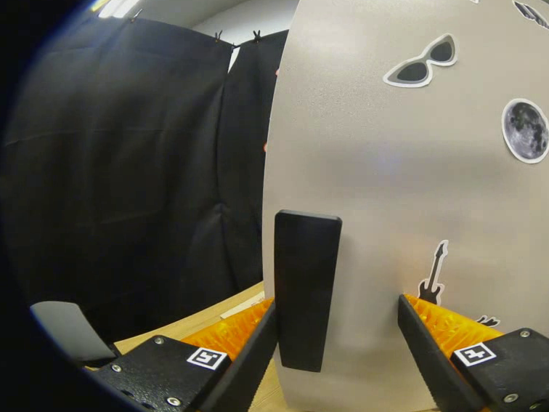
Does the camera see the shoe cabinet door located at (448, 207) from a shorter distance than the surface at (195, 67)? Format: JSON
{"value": true}

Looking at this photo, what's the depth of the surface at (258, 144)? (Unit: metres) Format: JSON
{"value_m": 1.007}

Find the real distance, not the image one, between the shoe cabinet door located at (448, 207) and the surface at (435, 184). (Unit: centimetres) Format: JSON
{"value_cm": 1.8}

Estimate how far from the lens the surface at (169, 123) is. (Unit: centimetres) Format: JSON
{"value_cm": 83.1}

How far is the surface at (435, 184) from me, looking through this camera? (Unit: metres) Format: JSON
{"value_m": 0.113}

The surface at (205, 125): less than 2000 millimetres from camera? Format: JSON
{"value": true}

